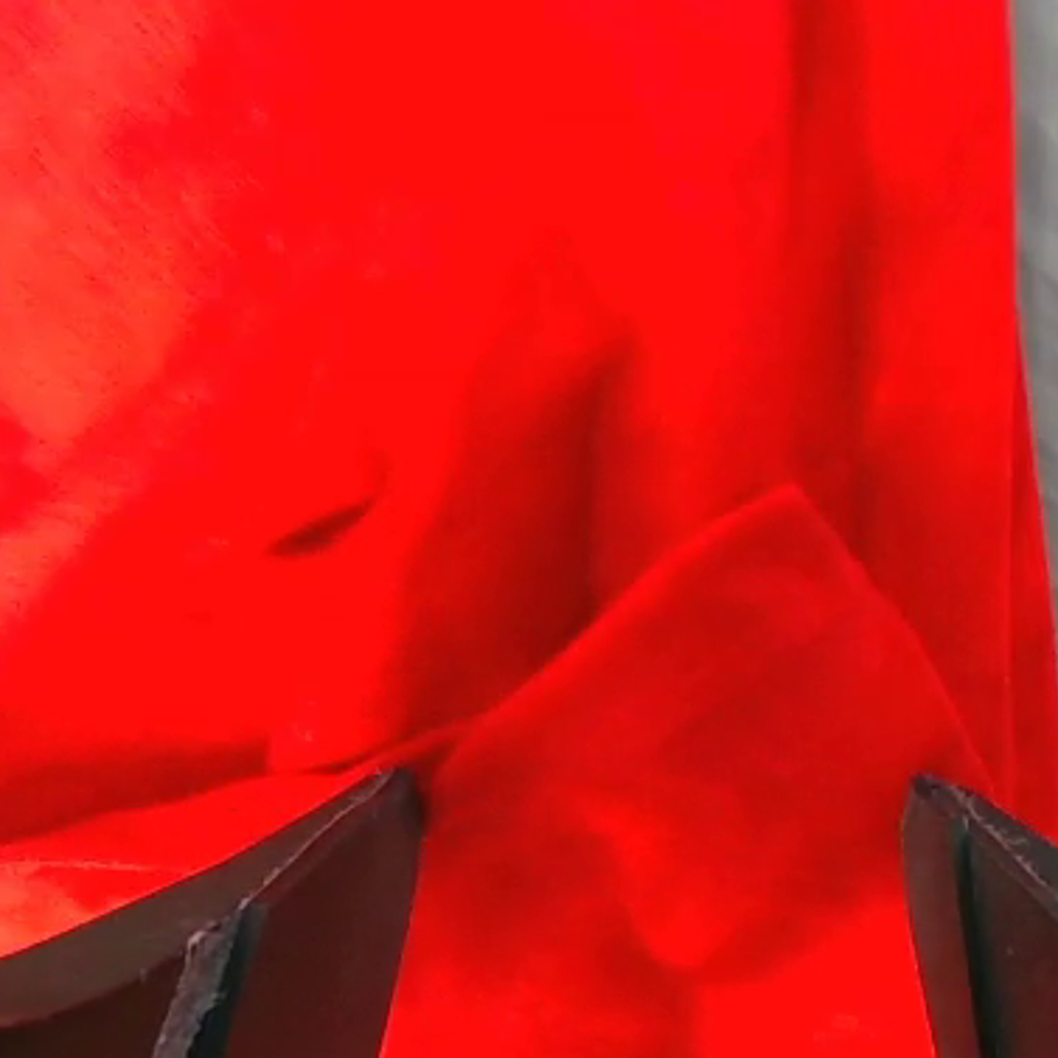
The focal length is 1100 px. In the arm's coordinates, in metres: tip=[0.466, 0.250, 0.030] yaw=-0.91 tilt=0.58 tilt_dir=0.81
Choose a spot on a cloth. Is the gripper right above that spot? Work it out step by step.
Cloth: at (500, 399)
Where the gripper would land: (662, 805)
Gap right in the image ~ -0.020 m
Gap up in the image ~ 0.052 m
Image right, in the arm's axes = (cos(yaw), sin(yaw)) = (cos(-0.91), sin(-0.91)) = (0.614, -0.790)
Image up, in the arm's axes = (-sin(yaw), cos(yaw)) = (0.790, 0.614)
Move = gap right * image right + gap up * image up = -0.020 * (0.614, -0.790) + 0.052 * (0.790, 0.614) = (0.029, 0.048) m
New position = tip + move = (0.466, 0.250) + (0.029, 0.048) = (0.495, 0.298) m
Length of the move = sqrt(0.029**2 + 0.048**2) = 0.056 m
Lined up (within 0.02 m)? 0.056 >= 0.02, so no
